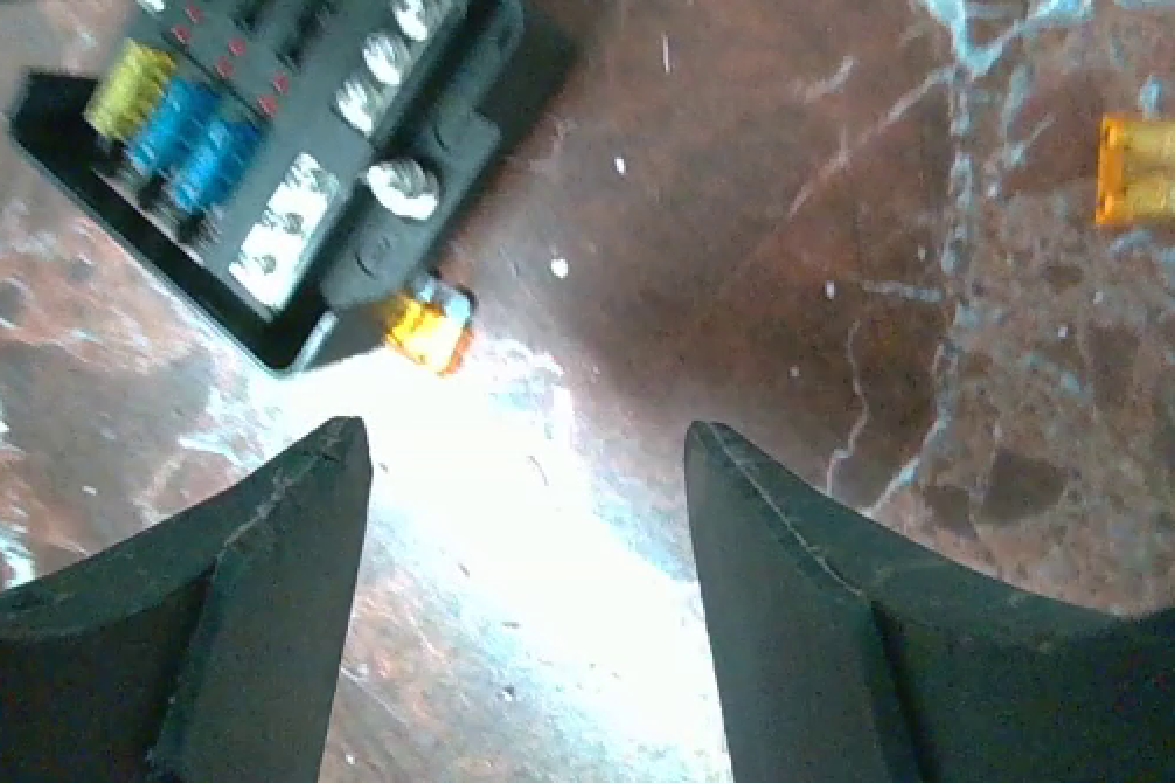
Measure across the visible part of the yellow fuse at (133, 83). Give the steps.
Real size ≈ 2.1 cm
Edges: (100, 134), (156, 50)
Apparent size = √((156 - 100)² + (134 - 50)²) = 101 px
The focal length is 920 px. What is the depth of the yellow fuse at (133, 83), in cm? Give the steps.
Depth = focal length × real size / apparent size = 920 × 2.1 / 101 = 19.1 cm
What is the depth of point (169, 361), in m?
0.225
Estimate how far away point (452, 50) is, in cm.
17.0
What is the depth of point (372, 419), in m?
0.211
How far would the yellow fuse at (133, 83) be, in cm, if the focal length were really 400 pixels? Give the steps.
Depth = focal length × real size / apparent size = 400 × 2.1 / 101 = 8.3 cm
